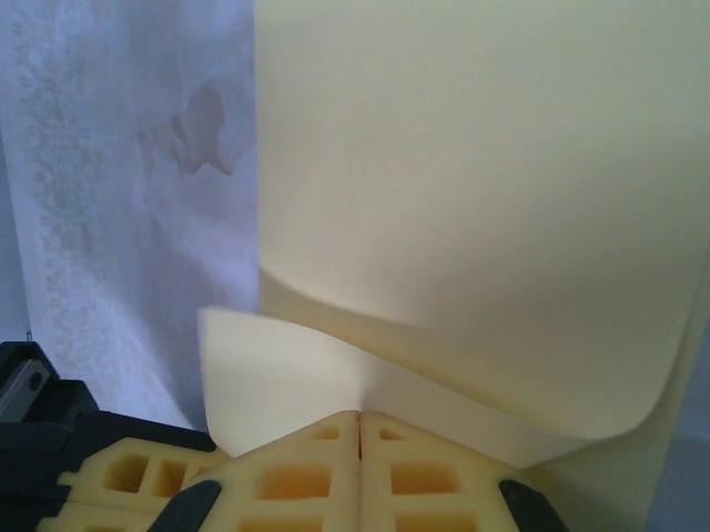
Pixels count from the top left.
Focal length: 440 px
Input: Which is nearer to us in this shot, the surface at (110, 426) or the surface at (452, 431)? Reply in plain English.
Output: The surface at (452, 431), it seems.
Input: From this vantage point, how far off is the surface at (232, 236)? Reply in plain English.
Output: Roughly 135 millimeters from the viewpoint.
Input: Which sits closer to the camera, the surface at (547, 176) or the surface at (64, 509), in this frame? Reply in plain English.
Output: I'd say the surface at (547, 176).
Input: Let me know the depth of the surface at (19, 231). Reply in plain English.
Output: 514 millimeters, roughly.
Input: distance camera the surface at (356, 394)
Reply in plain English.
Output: About 100 millimeters from the camera.
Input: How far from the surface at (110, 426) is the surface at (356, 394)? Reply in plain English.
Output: 79 millimeters or so.
